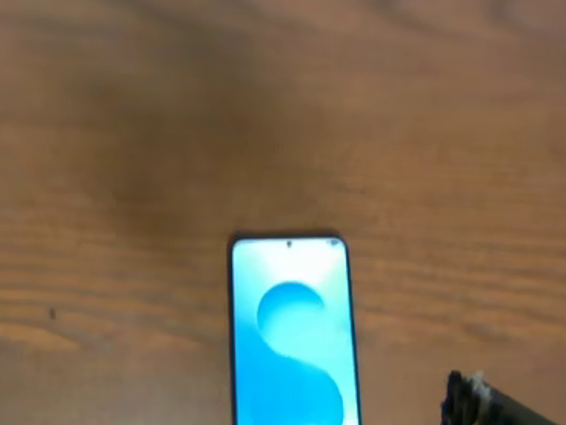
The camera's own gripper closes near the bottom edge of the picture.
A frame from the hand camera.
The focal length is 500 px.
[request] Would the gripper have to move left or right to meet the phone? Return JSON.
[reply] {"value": "right"}
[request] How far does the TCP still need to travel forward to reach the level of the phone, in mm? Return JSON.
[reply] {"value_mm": 169}
